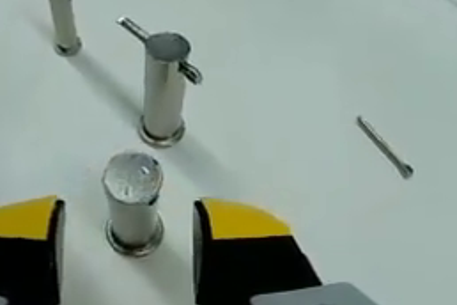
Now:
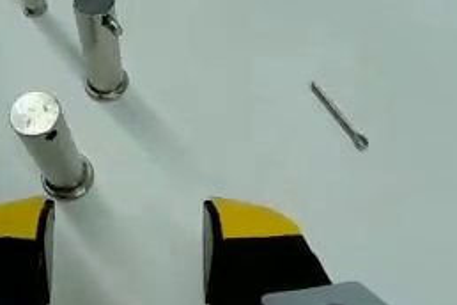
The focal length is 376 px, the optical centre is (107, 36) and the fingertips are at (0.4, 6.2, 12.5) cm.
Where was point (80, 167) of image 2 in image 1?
[155, 224]
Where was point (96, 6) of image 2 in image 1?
[172, 52]
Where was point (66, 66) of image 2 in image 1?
[113, 111]
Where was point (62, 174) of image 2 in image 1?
[138, 232]
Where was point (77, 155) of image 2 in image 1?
[154, 211]
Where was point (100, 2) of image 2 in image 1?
[176, 48]
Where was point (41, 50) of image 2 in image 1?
[82, 93]
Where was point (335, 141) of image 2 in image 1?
[384, 173]
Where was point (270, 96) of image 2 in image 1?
[316, 130]
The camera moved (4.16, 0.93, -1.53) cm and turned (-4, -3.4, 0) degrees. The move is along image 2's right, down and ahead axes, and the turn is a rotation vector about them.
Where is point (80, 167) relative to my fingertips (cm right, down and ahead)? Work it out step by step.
Same point in image 1: (155, 224)
Lens distortion: significant, but it mostly cancels in the depth
Without the rotation = (155, 224) rotated by (4, 3.4, 0) degrees = (176, 194)
Shift in x = 176 - 80 = 96 px
Pixels from centre = 176 - 107 = 69 px
Depth = (focal length * move right - pixels from centre * move ahead) / shift = (376 * 4.16 - 69 * (-1.53)) / 96 = (1564.16 - (-105.57)) / 96 = 1669.73 / 96 = 17.4 cm
Right of the camera ~ -1.3 cm
Down from the camera ~ 6.3 cm
From the fingertips = (right, down, depth) - fingertips = (-1.3, 6.3, 17.4) - (0.4, 6.2, 12.5) = (-1.7, 0.1, 4.9) cm
Between the fingers? no
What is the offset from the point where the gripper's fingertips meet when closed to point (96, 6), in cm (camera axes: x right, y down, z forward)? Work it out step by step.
Same point in image 1: (172, 52)
Lens distortion: small
Without the rotation = (172, 52) rotated by (4, 3.4, 0) degrees = (195, 26)
Shift in x = 195 - 96 = 99 px
Pixels from centre = 195 - 107 = 88 px
Depth = (focal length * move right - pixels from centre * move ahead) / shift = (376 * 4.16 - 88 * (-1.53)) / 99 = (1564.16 - (-134.64)) / 99 = 1698.8 / 99 = 17.2 cm
Right of the camera = (x - centre x) * depth / focal length = (96 - 107) * 17.2 / 376 = -0.5 cm
Down from the camera = (y - centre y) * depth / focal length = (6 - 36) * 17.2 / 376 = -1.4 cm
From the fingertips = (right, down, depth) - fingertips = (-0.5, -1.4, 17.2) - (0.4, 6.2, 12.5) = (-0.9, -7.6, 4.7) cm
Between the fingers? no
